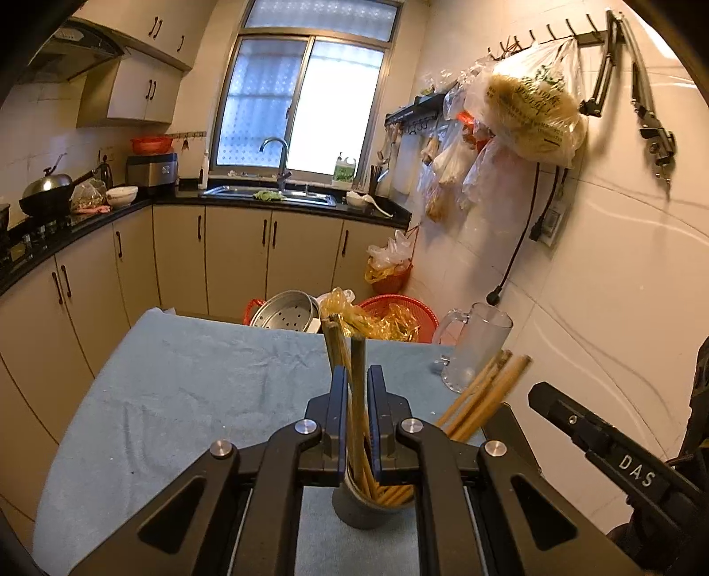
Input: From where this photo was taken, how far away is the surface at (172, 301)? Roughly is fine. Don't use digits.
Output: one thousand four hundred forty-two millimetres
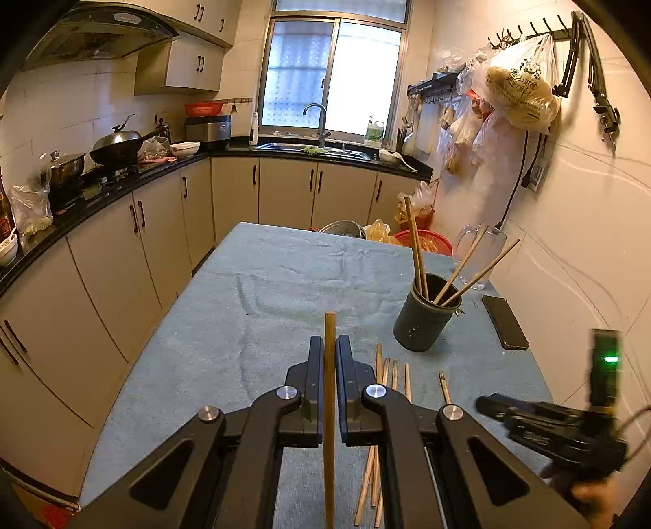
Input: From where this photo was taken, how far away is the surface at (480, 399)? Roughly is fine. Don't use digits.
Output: one hundred ninety-eight millimetres
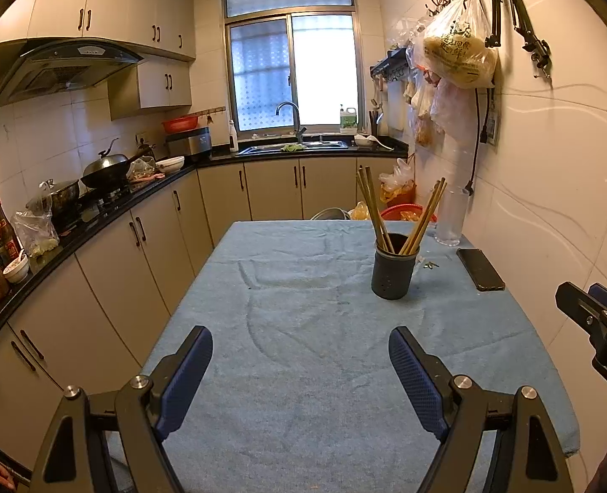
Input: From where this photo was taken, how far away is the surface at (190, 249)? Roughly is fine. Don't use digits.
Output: one thousand six hundred nine millimetres
